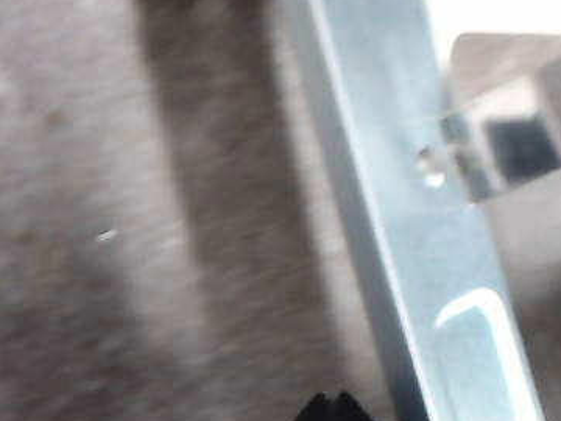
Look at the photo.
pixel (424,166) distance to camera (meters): 0.124
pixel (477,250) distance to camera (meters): 0.131
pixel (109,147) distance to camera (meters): 0.126
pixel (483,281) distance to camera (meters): 0.132
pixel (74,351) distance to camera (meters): 0.116
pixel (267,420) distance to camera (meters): 0.141
